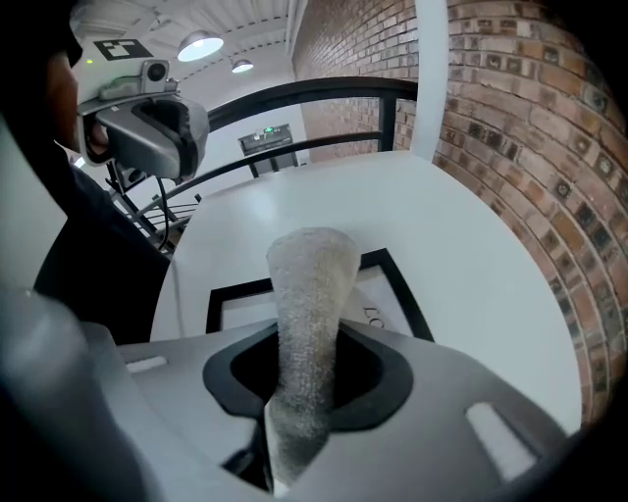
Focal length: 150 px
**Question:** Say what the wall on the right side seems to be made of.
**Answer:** The wall seems to be made of bricks.

**Question:** What's the range from the camera to point <245, 301>?
**Answer:** About 14.5 centimeters.

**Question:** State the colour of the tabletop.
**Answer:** The tabletop is white.

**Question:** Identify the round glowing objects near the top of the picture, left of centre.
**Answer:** They are ceiling lights.

**Question:** Length of the straight line joining point <273, 210> and the pale grey cloth seen at <308, 293>?
**Answer:** About 19.4 centimeters.

